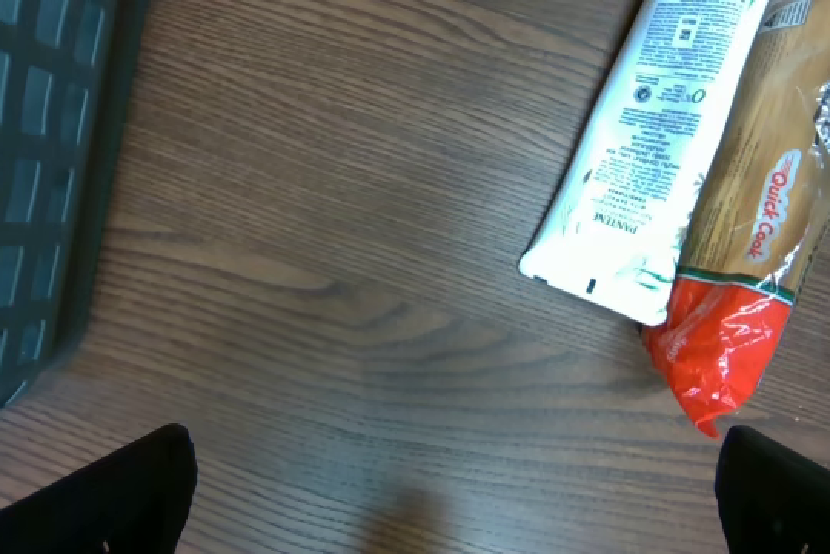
### Determine the axial distance between the fingertips and the white tube at pixel (604, 253).
a) 15.5 cm
b) 7.5 cm
a

### Determine the axial distance between the fingertips and the packet at pixel (781, 170).
a) 3.8 cm
b) 14.0 cm
c) 26.7 cm
d) 7.3 cm
b

### Estimate the sideways and vertical offset of the packet at pixel (781, 170) from the gripper's line of sight.
a) 14.3 cm left, 2.1 cm down
b) 14.3 cm right, 2.1 cm up
c) 14.3 cm right, 2.1 cm down
d) 14.3 cm left, 2.1 cm up
b

### Left or right: where is the white tube at pixel (604, 253) relative to the jaws?
a) right
b) left
a

